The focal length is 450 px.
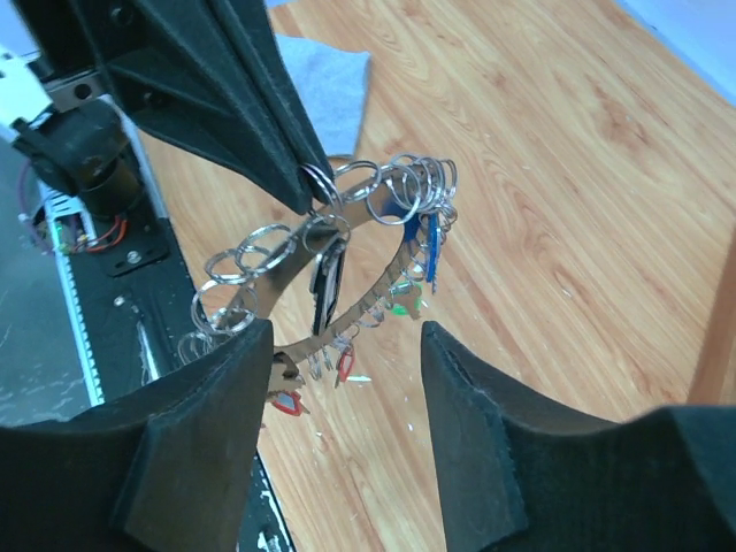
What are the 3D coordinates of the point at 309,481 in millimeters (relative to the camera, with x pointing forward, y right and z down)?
(406, -50, 190)

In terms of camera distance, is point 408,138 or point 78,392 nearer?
point 78,392

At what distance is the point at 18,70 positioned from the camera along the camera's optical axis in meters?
0.376

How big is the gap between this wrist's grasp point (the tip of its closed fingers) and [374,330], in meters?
0.317

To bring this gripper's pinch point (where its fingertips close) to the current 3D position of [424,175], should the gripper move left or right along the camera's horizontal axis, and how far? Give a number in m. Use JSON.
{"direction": "right", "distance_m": 0.027}

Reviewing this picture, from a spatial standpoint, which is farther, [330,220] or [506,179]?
[506,179]

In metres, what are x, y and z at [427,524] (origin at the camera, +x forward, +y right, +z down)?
(0.390, 0.055, 0.221)

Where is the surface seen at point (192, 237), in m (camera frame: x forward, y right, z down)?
(0.513, -0.197, -0.041)

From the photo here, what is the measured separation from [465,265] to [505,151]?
0.555 feet

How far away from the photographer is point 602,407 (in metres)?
0.427

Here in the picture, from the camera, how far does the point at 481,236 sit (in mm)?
506

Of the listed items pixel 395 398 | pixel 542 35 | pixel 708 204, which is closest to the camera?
pixel 395 398

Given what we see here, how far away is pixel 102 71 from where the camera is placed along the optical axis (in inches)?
5.94

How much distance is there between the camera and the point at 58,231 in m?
0.518

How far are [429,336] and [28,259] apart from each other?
0.549 m

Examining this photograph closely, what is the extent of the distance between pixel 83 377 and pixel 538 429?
50.1 cm

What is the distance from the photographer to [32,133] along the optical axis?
1.258ft

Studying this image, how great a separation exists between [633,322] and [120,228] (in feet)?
1.869

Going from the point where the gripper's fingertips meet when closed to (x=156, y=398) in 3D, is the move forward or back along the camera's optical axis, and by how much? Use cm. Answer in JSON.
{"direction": "back", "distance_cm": 6.7}

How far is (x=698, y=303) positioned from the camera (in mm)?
468

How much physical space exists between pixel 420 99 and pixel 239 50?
0.506 meters

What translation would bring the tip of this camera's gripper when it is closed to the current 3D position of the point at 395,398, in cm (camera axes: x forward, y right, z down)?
(28.6, 3.6, 10.2)

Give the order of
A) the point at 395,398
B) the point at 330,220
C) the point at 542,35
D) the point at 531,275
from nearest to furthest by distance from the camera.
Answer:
the point at 330,220
the point at 395,398
the point at 531,275
the point at 542,35

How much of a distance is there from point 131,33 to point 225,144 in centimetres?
4.4

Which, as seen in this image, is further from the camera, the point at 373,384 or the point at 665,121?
the point at 665,121

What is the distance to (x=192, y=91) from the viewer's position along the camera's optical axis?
0.464ft

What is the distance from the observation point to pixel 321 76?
22.78 inches
